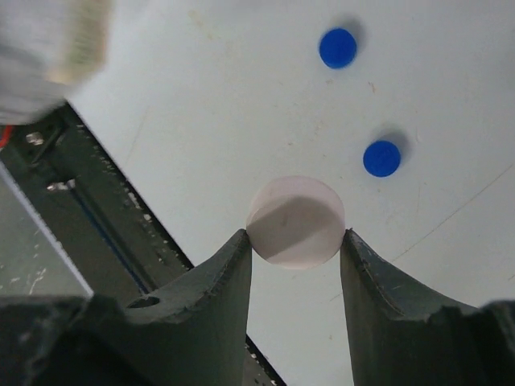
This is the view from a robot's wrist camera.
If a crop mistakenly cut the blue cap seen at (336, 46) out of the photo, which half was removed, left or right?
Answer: right
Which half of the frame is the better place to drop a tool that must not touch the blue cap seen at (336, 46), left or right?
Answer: left
